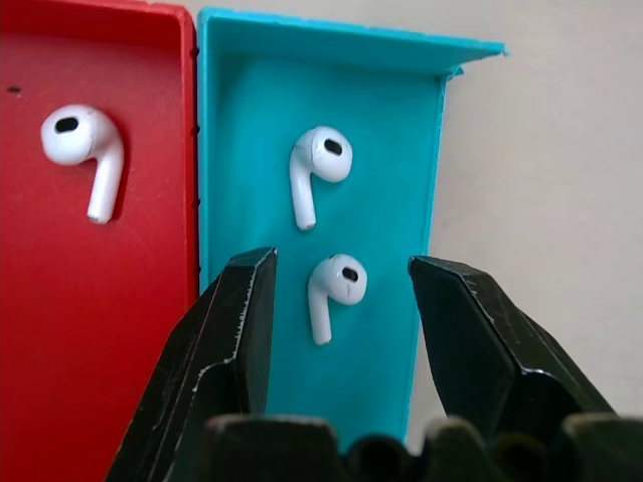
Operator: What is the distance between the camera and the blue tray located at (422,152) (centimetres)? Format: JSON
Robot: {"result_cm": 13.0}
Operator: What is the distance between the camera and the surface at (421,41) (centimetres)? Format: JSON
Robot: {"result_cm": 9.4}
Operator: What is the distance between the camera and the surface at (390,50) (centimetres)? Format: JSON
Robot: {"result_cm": 10.3}
